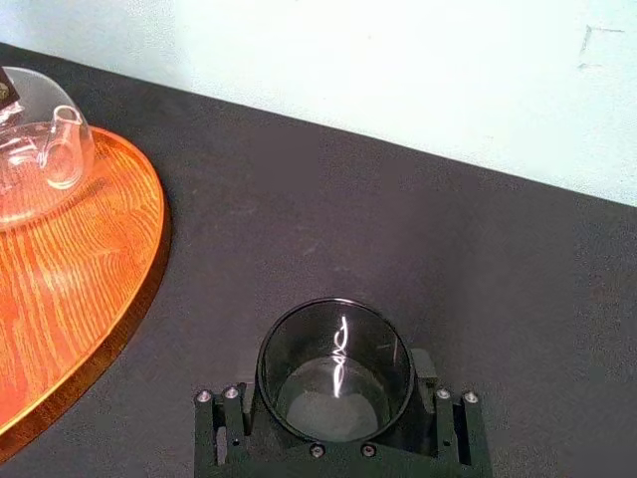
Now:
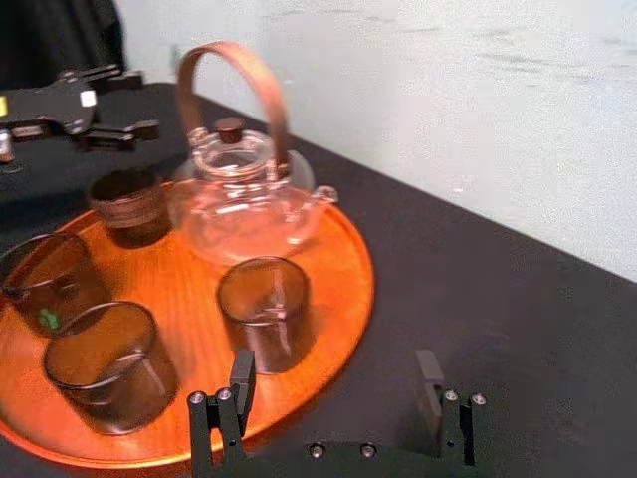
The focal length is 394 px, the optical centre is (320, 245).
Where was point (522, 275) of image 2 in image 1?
[336, 172]
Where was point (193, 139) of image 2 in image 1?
out of view
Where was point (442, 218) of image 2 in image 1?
[254, 129]
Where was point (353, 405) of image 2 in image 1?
[148, 359]
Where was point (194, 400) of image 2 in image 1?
on the gripper
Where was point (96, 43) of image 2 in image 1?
out of view
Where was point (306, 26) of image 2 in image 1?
out of view
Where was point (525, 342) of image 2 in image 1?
[338, 240]
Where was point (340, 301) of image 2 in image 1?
[132, 244]
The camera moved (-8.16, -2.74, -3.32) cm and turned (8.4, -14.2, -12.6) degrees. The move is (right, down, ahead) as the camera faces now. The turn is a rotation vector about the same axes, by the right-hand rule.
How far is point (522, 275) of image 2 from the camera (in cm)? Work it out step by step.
Match in image 1: (336, 172)
Lens distortion: small
Without the rotation = (336, 172) rotated by (-8.4, 14.2, 12.6) degrees = (445, 245)
Disparity in x = 445 − 522 = -77 px
Pixels from centre = 445 − 320 = 125 px
Depth = (focal length × move right − pixels from centre × move ahead) / disparity = (394 × (-8.16) − 125 × (-3.32)) / (-77) = (-3215.04 − (-415)) / (-77) = -2800.04 / (-77) = 36.4 cm
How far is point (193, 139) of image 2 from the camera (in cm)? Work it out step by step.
Match in image 1: out of view, so can't triangulate
Estimated depth ≈ 37.8 cm
